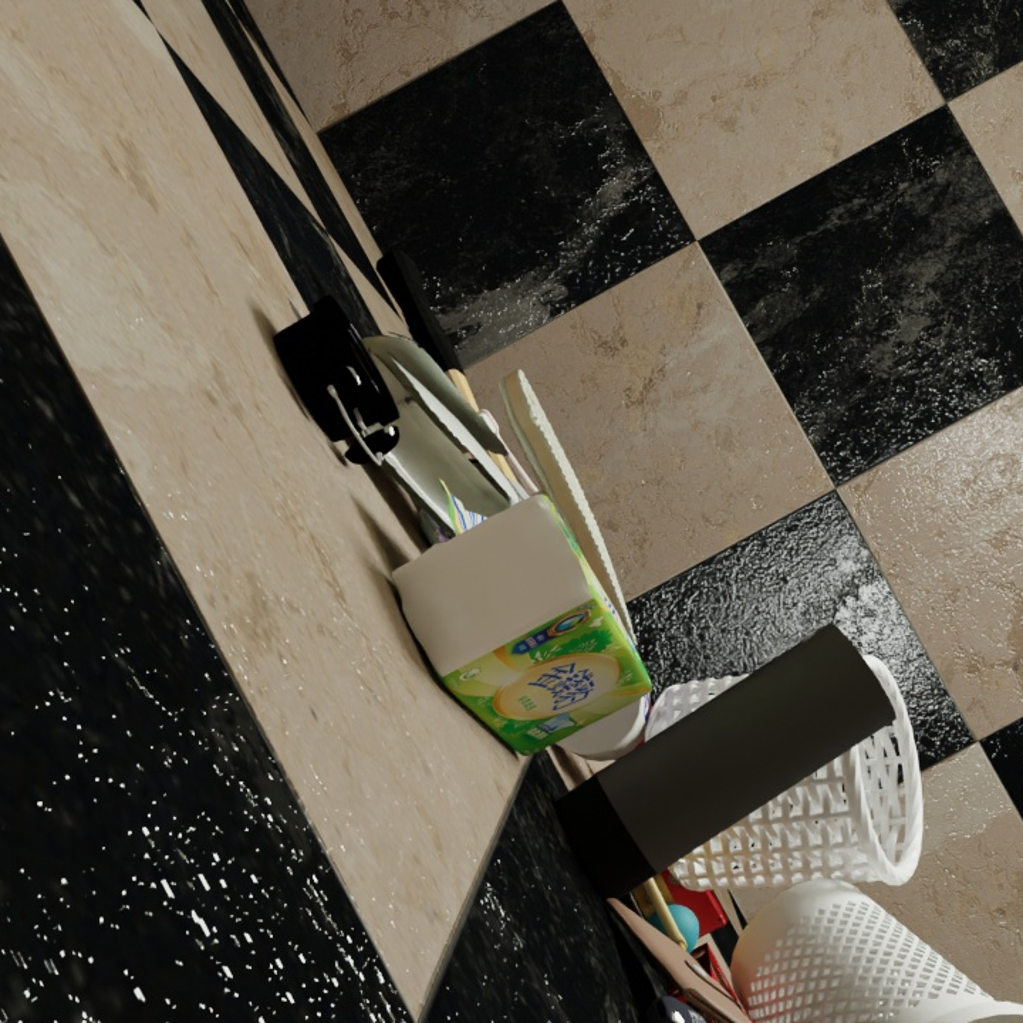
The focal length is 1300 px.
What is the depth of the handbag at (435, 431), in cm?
97.7
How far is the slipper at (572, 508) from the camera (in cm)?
104.5
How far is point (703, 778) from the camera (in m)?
0.888
